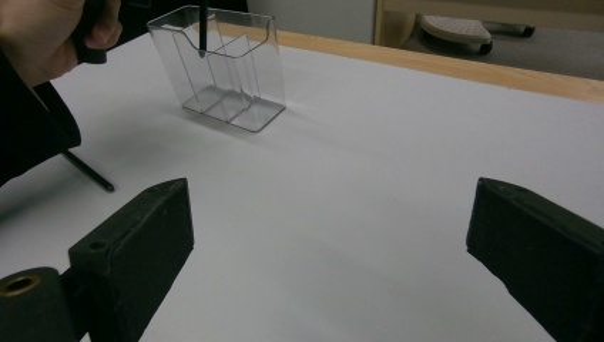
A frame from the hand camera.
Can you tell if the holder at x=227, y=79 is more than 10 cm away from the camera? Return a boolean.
true

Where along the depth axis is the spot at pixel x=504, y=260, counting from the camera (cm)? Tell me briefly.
8.6 cm.

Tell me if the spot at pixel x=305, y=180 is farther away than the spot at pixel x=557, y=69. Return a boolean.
false

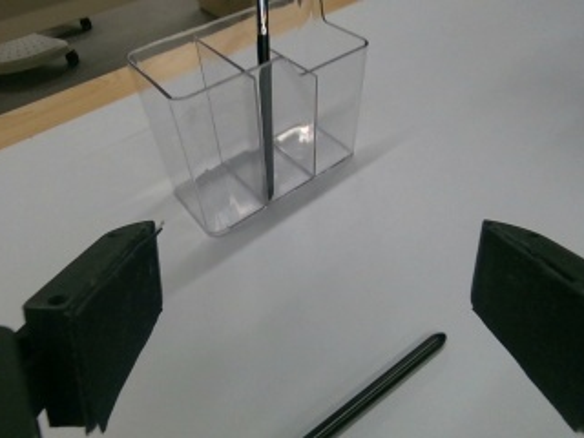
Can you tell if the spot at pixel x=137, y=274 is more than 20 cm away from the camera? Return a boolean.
false

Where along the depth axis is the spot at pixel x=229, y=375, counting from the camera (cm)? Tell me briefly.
19.3 cm.

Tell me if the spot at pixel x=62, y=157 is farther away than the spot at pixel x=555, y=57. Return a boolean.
false

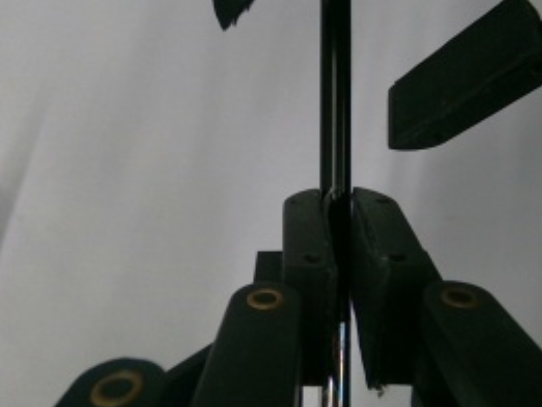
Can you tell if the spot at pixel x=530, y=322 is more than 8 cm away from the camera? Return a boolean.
true

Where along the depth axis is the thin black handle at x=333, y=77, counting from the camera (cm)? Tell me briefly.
9.0 cm.

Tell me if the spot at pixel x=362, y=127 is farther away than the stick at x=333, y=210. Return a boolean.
true

